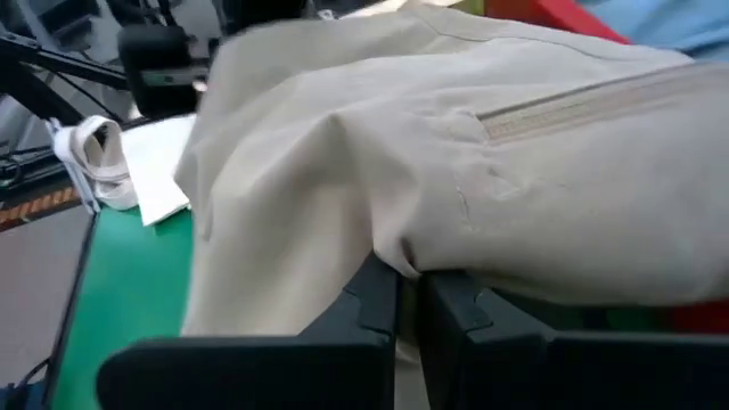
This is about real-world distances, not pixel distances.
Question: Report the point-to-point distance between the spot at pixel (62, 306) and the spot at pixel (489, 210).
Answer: 60.9 cm

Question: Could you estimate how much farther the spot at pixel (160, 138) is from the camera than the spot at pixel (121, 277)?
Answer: 9.8 cm

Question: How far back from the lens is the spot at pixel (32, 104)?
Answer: 51.6 cm

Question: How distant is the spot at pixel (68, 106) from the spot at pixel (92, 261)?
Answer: 23.2 cm

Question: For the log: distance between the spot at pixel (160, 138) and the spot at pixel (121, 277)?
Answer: 23.0 cm

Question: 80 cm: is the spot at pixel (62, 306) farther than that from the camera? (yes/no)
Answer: No

